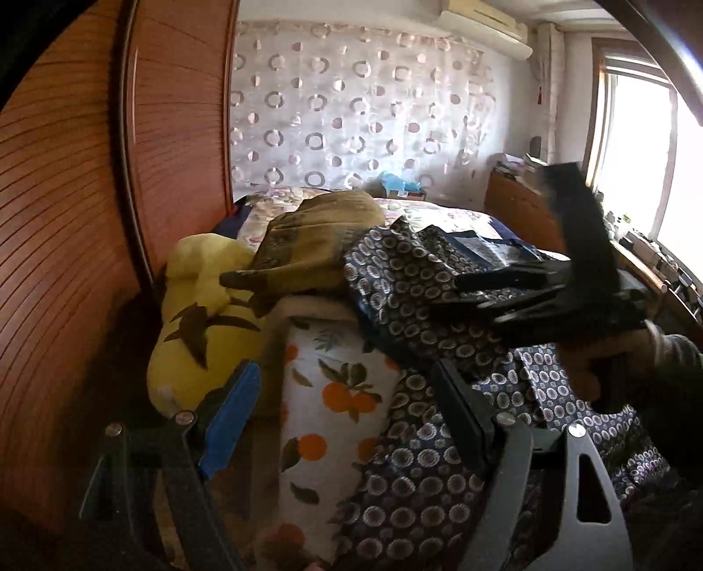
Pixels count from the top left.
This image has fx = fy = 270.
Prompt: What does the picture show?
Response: A bedroom with a pile of fabrics and a yellow plush item by a bed, with black gripper parts and a hand holding a black device in front.

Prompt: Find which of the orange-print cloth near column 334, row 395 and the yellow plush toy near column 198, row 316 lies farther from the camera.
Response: The yellow plush toy.

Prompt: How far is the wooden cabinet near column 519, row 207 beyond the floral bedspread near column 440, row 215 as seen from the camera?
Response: 0.342 metres.

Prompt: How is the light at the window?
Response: Very bright, overexposed

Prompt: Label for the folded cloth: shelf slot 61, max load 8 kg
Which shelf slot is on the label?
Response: Slot 61

